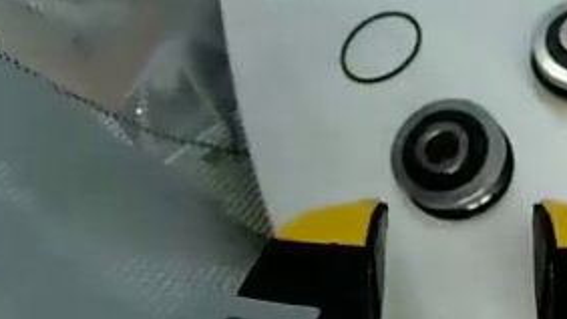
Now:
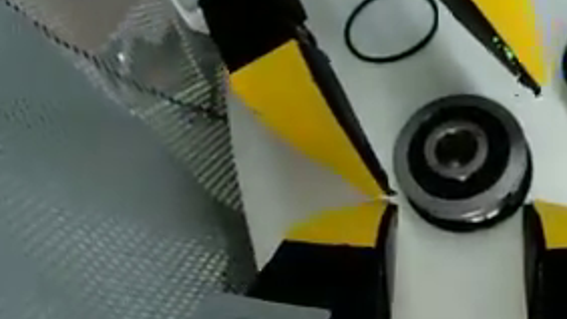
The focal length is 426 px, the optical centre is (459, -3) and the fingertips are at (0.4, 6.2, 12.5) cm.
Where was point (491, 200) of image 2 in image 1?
[478, 188]
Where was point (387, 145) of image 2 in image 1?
[384, 151]
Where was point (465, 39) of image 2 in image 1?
[445, 51]
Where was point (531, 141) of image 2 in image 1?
[509, 133]
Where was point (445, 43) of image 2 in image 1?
[428, 57]
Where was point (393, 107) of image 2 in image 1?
[387, 119]
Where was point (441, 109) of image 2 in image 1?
[426, 115]
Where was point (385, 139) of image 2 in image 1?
[382, 147]
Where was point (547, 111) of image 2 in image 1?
[522, 104]
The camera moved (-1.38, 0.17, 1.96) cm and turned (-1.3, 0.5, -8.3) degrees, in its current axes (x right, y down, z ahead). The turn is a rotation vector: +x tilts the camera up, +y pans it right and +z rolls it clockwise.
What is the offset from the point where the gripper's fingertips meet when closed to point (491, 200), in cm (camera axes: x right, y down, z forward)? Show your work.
In image 1: (478, 188)
Lens distortion: too large to triangulate
Depth ≈ 11.1 cm
Right of the camera ≈ 0.9 cm
Down from the camera ≈ 5.8 cm
From the fingertips = (right, down, depth) − fingertips = (0.9, 5.8, 11.1) − (0.4, 6.2, 12.5) = (0.5, -0.4, -1.4) cm
Between the fingers? yes
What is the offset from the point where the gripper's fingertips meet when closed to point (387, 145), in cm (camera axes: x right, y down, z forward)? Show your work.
In image 1: (384, 151)
Lens distortion: small
With the camera's turn undone = (384, 151) rotated by (1.3, -0.5, 8.3) degrees = (360, 128)
Disparity in x = 360 − 387 = -27 px
Pixels from centre = 360 − 459 = -99 px
Depth = (focal length × move right − pixels from centre × move ahead) ÷ disparity = (426 × (-1.38) − (-99) × 1.96) ÷ (-27) = (-587.88 − (-194.04)) ÷ (-27) = -393.84 ÷ (-27) = 14.6 cm
Right of the camera ≈ -2.6 cm
Down from the camera ≈ 5.4 cm
From the fingertips = (right, down, depth) − fingertips = (-2.6, 5.4, 14.6) − (0.4, 6.2, 12.5) = (-3.0, -0.8, 2.1) cm
Between the fingers? no
